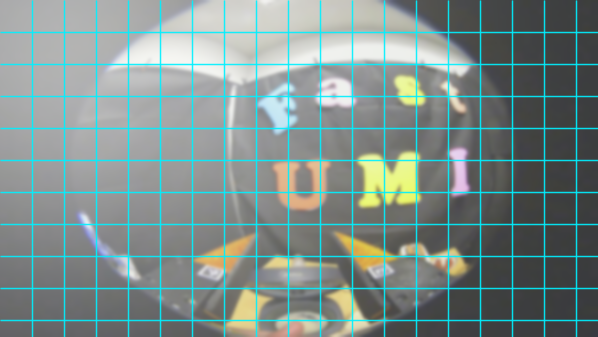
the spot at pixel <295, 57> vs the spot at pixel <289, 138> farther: The spot at pixel <295, 57>.
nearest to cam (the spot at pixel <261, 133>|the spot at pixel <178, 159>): The spot at pixel <178, 159>.
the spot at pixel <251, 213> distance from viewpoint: 873 millimeters.
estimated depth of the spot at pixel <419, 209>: 527 millimeters.
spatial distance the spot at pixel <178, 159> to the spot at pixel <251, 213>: 564 millimeters.
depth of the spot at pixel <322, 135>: 727 millimeters.
